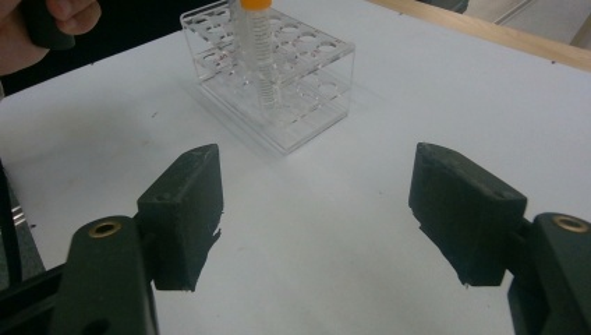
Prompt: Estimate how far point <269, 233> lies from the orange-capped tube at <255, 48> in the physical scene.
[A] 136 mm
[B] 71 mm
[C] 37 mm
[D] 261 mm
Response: [A]

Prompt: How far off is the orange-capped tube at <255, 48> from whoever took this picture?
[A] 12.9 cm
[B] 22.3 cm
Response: [B]

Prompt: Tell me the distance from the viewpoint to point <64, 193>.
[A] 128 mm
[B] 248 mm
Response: [B]

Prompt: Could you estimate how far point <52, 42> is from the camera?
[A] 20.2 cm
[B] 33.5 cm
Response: [A]

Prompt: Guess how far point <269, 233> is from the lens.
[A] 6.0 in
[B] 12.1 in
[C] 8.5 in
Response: [C]

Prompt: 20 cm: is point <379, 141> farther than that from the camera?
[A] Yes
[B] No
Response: [A]

